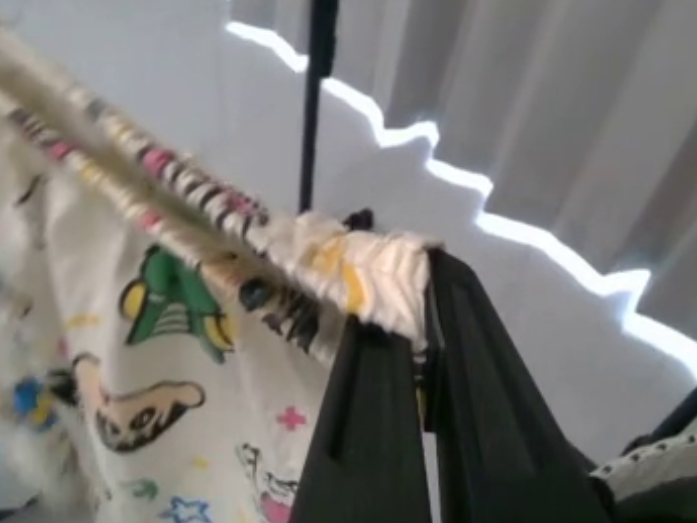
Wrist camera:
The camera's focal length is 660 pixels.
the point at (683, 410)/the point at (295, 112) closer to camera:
the point at (683, 410)
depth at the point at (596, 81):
1193mm
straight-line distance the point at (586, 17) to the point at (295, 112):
747mm
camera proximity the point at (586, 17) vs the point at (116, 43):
the point at (586, 17)
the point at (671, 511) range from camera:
873mm
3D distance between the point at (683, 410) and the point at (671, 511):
184mm
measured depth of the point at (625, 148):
1210mm
